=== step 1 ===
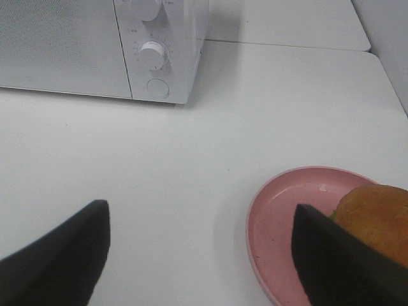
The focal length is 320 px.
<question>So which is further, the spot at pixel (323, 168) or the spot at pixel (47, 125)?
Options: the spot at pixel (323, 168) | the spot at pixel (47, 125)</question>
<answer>the spot at pixel (47, 125)</answer>
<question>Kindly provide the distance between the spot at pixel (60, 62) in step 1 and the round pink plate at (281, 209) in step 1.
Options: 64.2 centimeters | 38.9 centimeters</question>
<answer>38.9 centimeters</answer>
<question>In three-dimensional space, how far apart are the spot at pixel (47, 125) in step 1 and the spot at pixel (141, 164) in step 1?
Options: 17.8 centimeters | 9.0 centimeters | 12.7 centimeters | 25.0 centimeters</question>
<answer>17.8 centimeters</answer>
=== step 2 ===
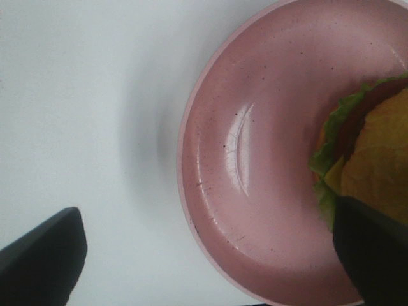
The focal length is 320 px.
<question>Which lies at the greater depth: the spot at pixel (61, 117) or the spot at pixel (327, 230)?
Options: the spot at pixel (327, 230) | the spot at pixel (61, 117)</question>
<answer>the spot at pixel (327, 230)</answer>
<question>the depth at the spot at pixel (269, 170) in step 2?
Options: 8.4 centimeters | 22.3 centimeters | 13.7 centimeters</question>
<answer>22.3 centimeters</answer>
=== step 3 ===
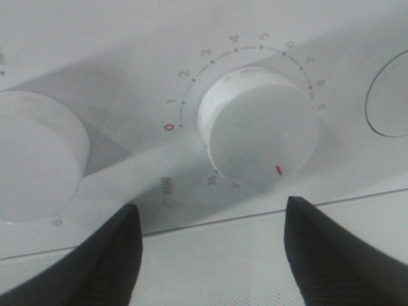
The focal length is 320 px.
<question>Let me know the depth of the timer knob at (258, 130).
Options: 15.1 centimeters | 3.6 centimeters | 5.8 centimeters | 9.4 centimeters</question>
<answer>9.4 centimeters</answer>
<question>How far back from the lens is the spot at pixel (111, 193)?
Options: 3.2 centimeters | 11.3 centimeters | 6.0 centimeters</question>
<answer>11.3 centimeters</answer>
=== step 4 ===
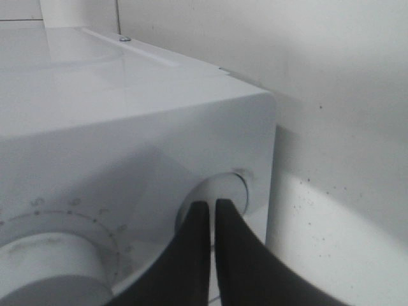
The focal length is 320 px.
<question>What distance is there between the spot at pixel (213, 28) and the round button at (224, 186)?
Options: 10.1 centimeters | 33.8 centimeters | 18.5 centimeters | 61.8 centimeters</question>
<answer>10.1 centimeters</answer>
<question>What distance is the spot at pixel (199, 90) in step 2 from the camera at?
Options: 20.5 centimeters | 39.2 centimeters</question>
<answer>20.5 centimeters</answer>
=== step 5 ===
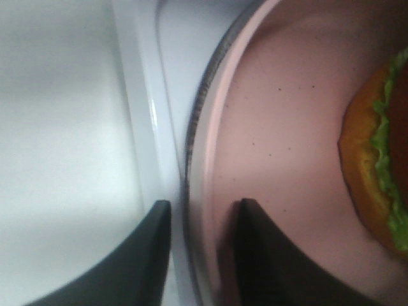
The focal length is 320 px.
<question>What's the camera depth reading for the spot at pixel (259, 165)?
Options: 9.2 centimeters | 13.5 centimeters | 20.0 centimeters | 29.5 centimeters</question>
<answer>13.5 centimeters</answer>
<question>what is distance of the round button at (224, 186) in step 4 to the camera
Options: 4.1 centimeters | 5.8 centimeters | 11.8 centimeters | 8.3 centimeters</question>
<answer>11.8 centimeters</answer>
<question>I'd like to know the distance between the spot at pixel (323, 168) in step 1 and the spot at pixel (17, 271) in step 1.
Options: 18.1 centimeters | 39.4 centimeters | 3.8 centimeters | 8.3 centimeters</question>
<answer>39.4 centimeters</answer>
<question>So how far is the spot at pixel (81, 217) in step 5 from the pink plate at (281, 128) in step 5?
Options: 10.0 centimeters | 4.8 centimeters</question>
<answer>10.0 centimeters</answer>
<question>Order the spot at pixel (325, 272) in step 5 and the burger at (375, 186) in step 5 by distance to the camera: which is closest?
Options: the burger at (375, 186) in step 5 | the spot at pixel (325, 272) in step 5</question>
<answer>the spot at pixel (325, 272) in step 5</answer>
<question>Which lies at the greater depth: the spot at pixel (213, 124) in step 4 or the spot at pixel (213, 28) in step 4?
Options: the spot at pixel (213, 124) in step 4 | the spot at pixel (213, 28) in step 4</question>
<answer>the spot at pixel (213, 28) in step 4</answer>
